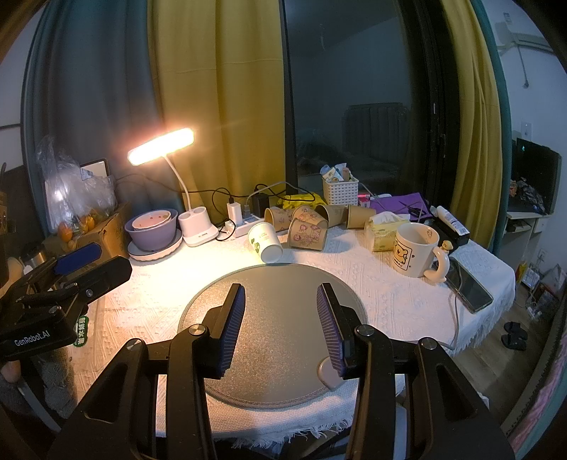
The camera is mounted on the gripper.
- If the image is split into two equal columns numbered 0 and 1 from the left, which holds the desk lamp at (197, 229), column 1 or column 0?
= column 0
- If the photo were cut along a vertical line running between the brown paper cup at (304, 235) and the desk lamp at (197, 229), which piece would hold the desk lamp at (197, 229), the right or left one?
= left
